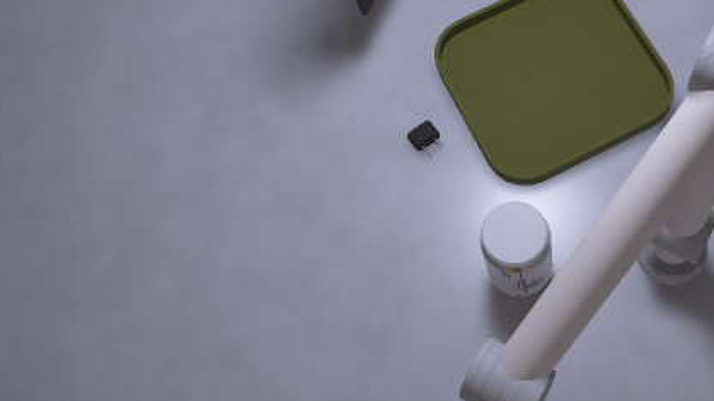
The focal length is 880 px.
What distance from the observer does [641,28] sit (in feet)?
3.722

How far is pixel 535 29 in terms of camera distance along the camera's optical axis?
119.1 centimetres

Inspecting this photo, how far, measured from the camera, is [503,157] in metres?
1.136

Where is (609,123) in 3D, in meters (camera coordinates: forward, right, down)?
(1.120, 0.329, -0.101)

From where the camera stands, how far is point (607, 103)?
3.709 ft

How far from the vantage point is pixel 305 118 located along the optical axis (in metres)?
1.222

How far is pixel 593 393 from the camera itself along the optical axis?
39.87 inches

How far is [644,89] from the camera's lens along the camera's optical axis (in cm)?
112.5

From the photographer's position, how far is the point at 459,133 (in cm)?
116.5

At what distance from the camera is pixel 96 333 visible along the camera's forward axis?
1178 millimetres
